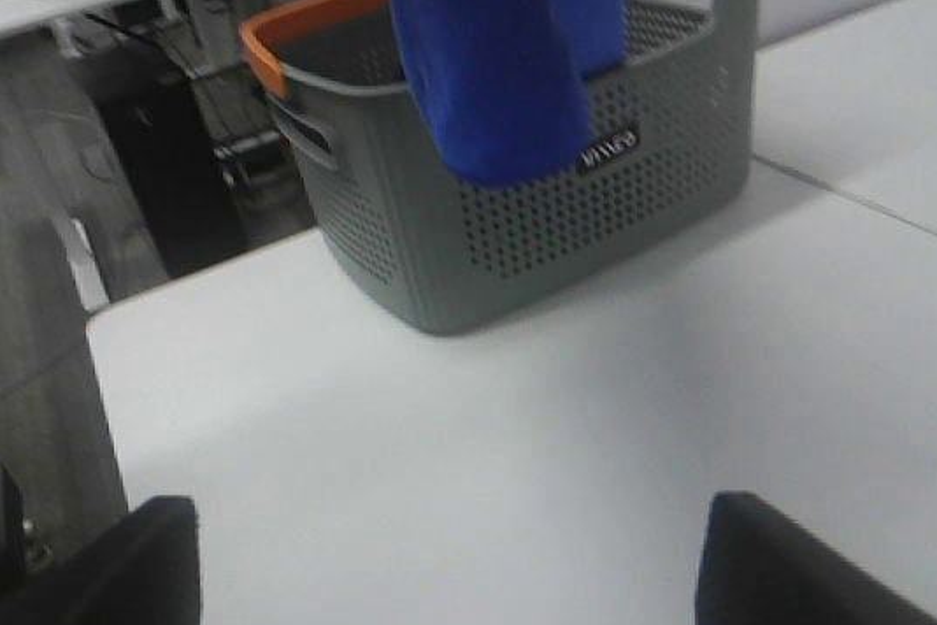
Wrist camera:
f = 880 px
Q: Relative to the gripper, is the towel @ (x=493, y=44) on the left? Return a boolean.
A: False
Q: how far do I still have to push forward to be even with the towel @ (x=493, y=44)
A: About 25.6 cm
